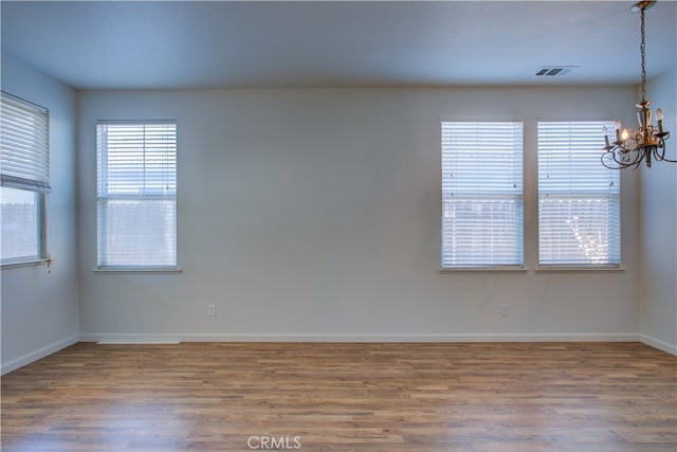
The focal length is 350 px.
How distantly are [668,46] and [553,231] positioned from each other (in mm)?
1879

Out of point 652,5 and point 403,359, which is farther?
point 403,359

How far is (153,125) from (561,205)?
182 inches

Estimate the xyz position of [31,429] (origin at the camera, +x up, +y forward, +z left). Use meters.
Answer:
(-1.29, 2.24, 1.95)

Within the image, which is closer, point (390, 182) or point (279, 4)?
point (279, 4)

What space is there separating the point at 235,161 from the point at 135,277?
1714 mm

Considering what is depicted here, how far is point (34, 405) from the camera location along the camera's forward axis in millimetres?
2525

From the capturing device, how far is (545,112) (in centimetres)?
390

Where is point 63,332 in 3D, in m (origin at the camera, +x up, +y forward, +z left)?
(-1.14, 3.77, 2.93)

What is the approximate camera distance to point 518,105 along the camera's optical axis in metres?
3.91

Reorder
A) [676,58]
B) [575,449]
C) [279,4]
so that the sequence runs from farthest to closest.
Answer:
[676,58] → [279,4] → [575,449]

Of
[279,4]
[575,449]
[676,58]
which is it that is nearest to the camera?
[575,449]

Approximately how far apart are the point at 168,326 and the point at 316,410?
2.32 metres

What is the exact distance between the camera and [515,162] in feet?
12.9

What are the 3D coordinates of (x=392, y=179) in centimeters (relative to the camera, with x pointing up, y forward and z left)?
(52, 392, -60)

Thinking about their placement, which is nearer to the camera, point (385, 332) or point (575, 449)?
point (575, 449)

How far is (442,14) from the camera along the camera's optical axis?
8.32 ft

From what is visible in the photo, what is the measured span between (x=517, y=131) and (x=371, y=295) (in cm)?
243

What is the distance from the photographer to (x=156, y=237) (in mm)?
3959

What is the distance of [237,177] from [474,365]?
3.08m

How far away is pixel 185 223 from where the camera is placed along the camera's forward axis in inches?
155

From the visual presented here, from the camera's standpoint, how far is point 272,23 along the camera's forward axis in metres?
2.64

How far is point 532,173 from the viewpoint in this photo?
3908mm
